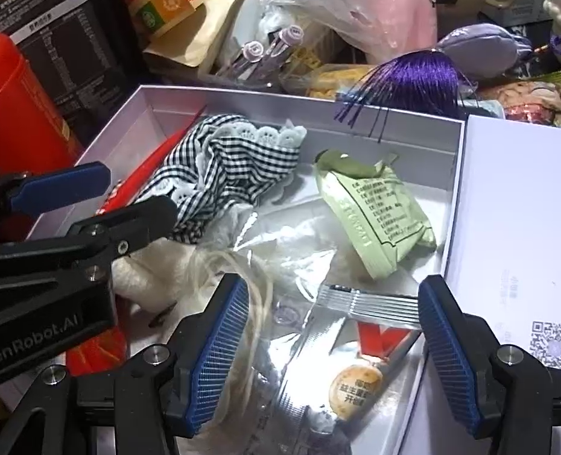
From where this photo was taken, how far away is the point at (444,294)?
10.0 centimetres
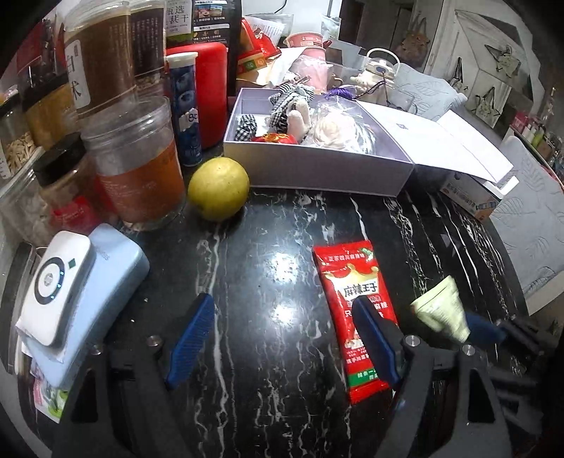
From where this photo was taken, how far away is the point at (443,237)?
23.3 centimetres
